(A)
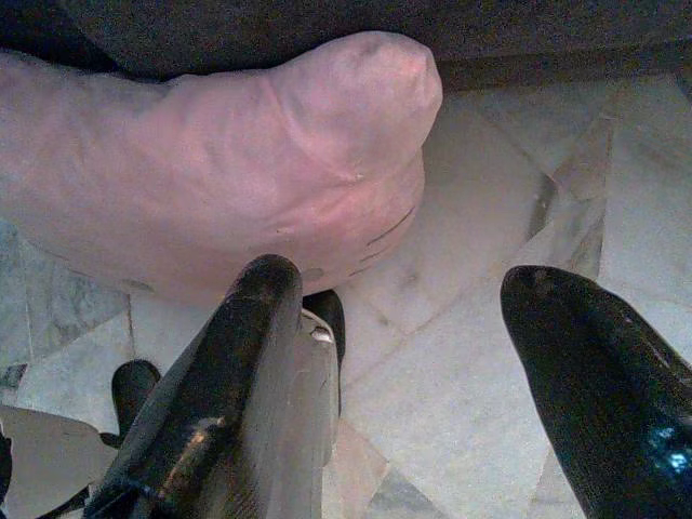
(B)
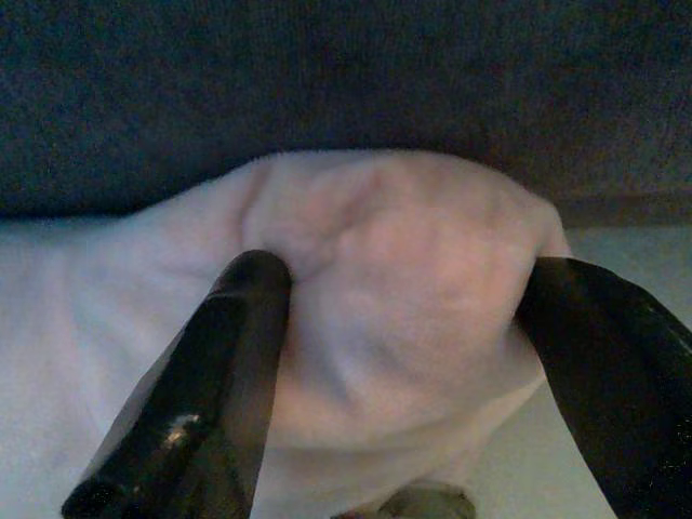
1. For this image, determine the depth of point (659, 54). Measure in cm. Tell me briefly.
Maybe 8.1 cm.
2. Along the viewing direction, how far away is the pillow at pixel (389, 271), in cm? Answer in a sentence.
The camera is 8.1 cm from the pillow at pixel (389, 271).
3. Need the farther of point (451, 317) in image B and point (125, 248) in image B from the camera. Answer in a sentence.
I'd go with point (125, 248) in image B.
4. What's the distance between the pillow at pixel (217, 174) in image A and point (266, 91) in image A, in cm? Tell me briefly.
Around 7.1 cm.
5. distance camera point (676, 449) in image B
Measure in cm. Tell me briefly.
5.6 cm from the camera.
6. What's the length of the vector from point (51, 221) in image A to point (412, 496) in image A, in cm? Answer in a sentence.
It comes to 52.8 cm.
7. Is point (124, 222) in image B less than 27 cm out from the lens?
Yes.
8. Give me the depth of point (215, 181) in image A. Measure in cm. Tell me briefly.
Maybe 32.5 cm.
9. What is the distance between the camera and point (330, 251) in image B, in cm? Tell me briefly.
Depth: 8.8 cm.
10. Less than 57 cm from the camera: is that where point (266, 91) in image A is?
Yes.
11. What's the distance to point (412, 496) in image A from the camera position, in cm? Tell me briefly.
Roughly 57.6 cm from the viewpoint.
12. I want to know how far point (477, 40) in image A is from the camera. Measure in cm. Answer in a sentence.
The depth is 31.6 cm.
